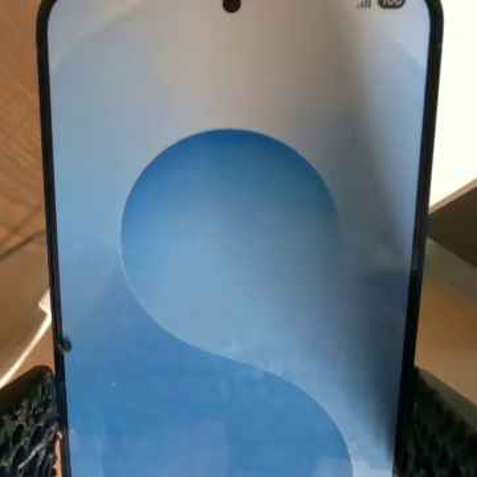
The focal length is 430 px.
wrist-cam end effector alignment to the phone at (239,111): right by 0.1 inches, then up by 2.3 inches
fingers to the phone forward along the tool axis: 0.5 inches
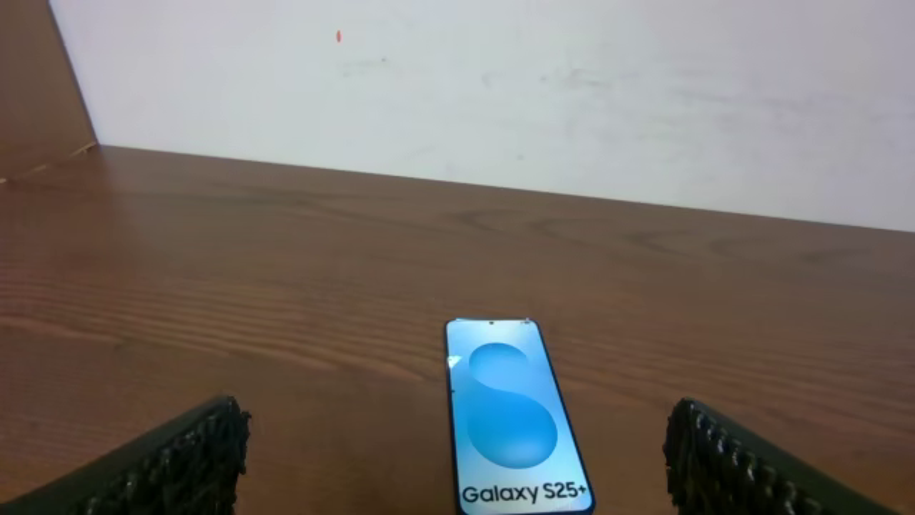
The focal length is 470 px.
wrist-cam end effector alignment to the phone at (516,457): right by 1.3 inches, then down by 5.9 inches
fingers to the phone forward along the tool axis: 4.8 inches
